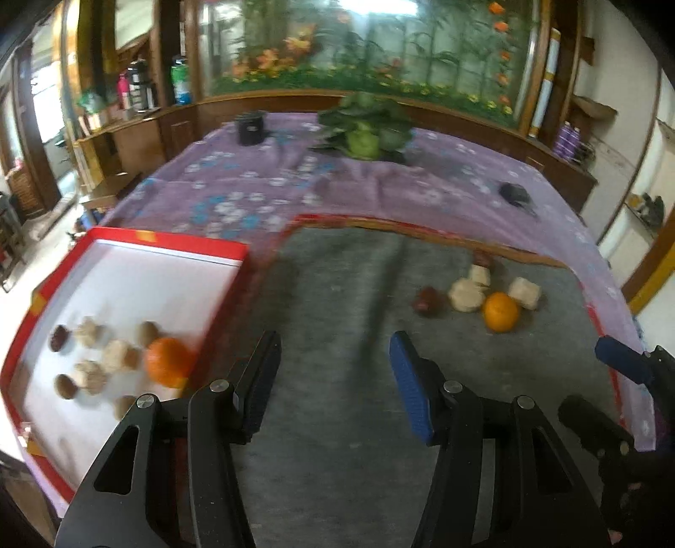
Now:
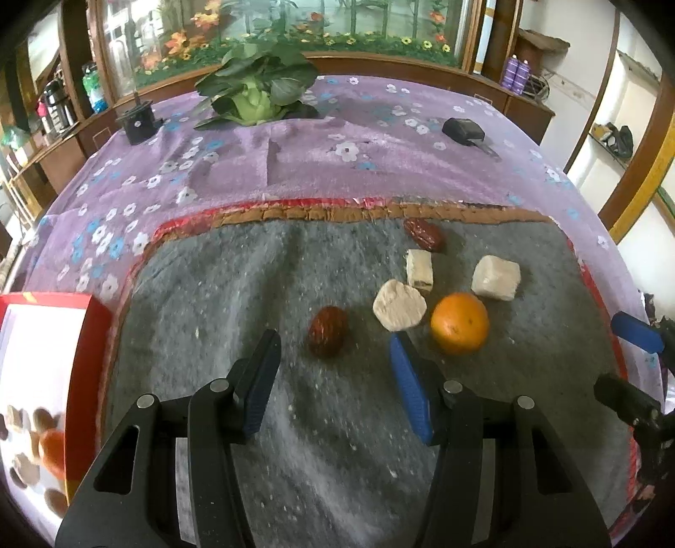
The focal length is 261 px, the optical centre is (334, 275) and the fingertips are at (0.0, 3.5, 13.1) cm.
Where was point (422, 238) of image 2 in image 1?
[480, 262]
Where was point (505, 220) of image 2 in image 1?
[535, 262]
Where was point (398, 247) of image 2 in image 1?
[466, 264]
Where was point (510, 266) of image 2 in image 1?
[534, 286]
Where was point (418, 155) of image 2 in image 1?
[480, 208]
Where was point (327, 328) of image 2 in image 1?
[427, 299]
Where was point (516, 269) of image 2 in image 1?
[538, 289]
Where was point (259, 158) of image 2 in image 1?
[368, 187]
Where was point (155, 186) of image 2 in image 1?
[280, 186]
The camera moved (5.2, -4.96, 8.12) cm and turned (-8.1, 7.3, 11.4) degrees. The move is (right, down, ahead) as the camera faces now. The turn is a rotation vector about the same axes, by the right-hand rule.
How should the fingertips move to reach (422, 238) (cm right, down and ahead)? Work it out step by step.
Match in image 1: (480, 262)
Lens distortion: too large to triangulate
Depth ≈ 16.5 cm
Right of the camera ≈ 5.8 cm
Down from the camera ≈ -2.4 cm
From the fingertips = (right, down, depth) − fingertips = (5.8, -2.4, 16.5) − (0.0, 3.5, 13.1) = (5.8, -5.9, 3.4) cm
If I closed now, would that point be between the fingertips? no
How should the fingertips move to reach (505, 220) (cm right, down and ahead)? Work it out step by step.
Match in image 1: (535, 262)
Lens distortion: too large to triangulate
Depth ≈ 18.9 cm
Right of the camera ≈ 15.0 cm
Down from the camera ≈ -4.8 cm
From the fingertips = (right, down, depth) − fingertips = (15.0, -4.8, 18.9) − (0.0, 3.5, 13.1) = (15.0, -8.3, 5.8) cm
If I closed now, would that point be between the fingertips? no
